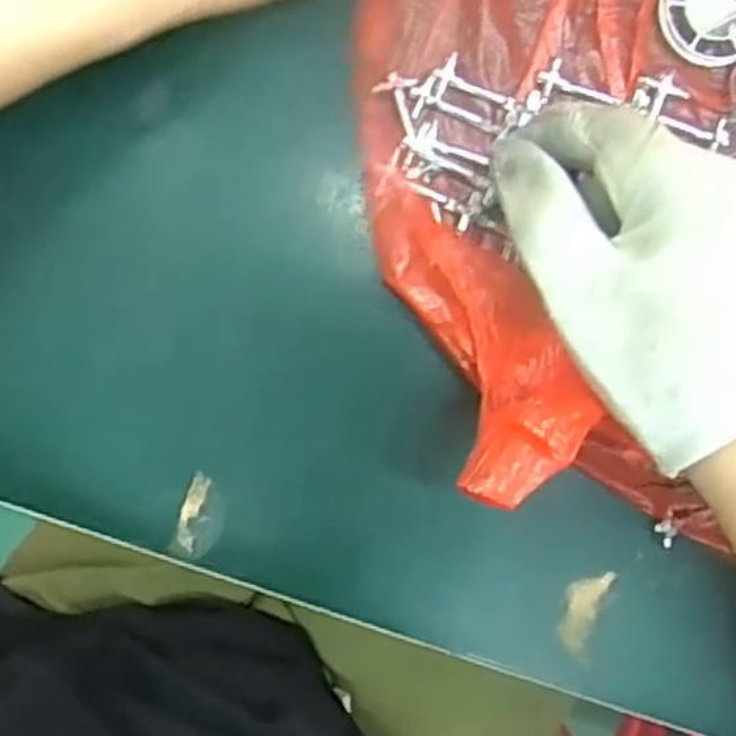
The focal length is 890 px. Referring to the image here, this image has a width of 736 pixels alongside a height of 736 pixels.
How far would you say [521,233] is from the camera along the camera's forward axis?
0.275 m

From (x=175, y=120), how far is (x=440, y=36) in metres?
0.101

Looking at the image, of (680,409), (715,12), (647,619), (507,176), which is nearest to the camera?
(680,409)

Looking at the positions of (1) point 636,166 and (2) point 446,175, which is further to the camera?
(2) point 446,175

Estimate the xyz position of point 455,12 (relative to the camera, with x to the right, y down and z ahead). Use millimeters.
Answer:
(31, -128, 316)

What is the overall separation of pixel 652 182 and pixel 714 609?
0.557 ft

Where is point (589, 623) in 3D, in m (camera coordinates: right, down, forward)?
(0.084, 0.097, 0.337)

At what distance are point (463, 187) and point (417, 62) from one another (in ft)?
0.156

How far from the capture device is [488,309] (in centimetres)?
31.1

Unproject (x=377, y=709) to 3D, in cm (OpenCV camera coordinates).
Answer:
(0.5, 16.3, 43.3)

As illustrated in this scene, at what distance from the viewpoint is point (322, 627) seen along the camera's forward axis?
458 millimetres

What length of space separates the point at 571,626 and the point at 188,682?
0.168 meters

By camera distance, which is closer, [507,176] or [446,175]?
[507,176]

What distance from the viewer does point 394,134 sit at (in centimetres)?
30.8

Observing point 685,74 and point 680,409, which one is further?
point 685,74

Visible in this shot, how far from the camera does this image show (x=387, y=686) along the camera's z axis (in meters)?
0.432

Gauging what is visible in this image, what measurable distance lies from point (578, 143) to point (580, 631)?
0.183m

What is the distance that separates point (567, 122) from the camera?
278 mm

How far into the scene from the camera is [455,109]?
0.318m

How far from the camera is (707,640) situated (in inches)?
13.05

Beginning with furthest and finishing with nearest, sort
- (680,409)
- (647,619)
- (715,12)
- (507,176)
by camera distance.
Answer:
(647,619)
(715,12)
(507,176)
(680,409)

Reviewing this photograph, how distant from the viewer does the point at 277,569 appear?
0.336 meters

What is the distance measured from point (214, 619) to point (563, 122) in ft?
0.956
